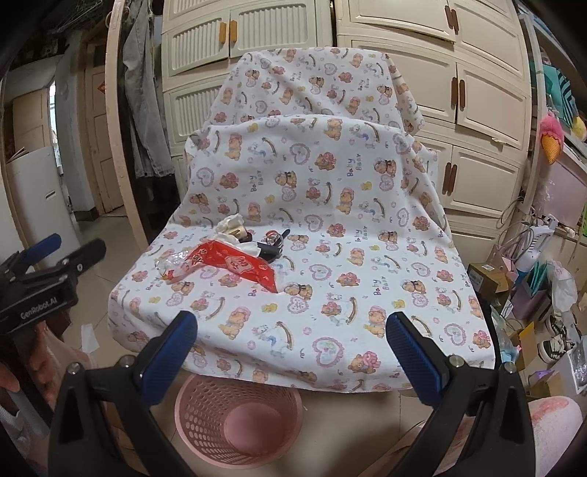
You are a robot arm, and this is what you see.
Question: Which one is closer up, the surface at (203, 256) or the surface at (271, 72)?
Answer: surface at (203, 256)

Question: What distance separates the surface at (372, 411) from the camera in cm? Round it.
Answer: 46

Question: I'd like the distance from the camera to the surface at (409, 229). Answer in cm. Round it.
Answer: 38

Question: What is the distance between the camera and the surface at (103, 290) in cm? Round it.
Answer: 86

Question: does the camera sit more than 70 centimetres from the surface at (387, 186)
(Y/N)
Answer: N

